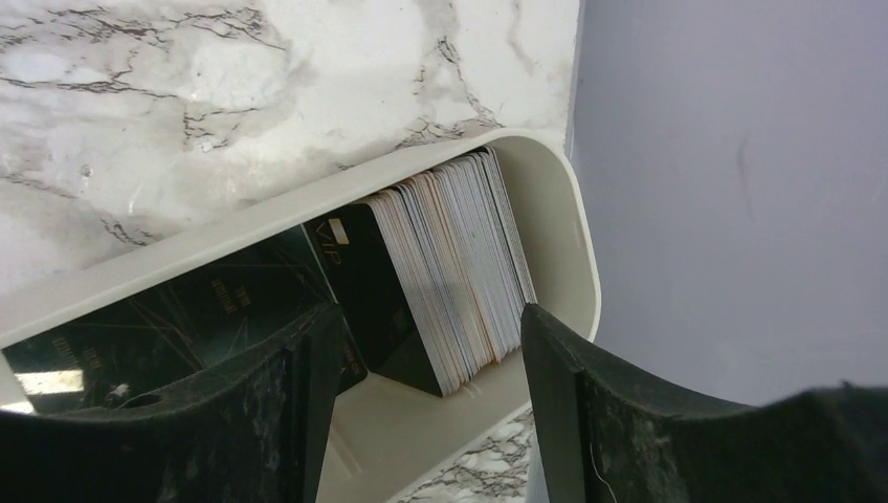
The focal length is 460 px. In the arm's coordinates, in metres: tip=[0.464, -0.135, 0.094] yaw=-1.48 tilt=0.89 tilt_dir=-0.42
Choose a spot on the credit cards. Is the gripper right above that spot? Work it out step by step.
Credit cards: pixel (449, 271)
Spot straight below the gripper: (403, 300)
Error right in the image ≈ 0.019 m
Error up in the image ≈ 0.008 m
Image right, in the arm's axes = (cos(yaw), sin(yaw)) = (cos(-1.48), sin(-1.48)) = (0.091, -0.996)
Image up, in the arm's axes = (-sin(yaw), cos(yaw)) = (0.996, 0.091)
Move = error right × image right + error up × image up = 0.019 × (0.091, -0.996) + 0.008 × (0.996, 0.091) = (0.010, -0.018) m
Goal = tip + move = (0.464, -0.135) + (0.010, -0.018) = (0.474, -0.153) m
Length of the move = √(0.010² + (-0.018)²) = 0.021 m
Lined up (within 0.02 m)? 0.021 ≥ 0.02, so no
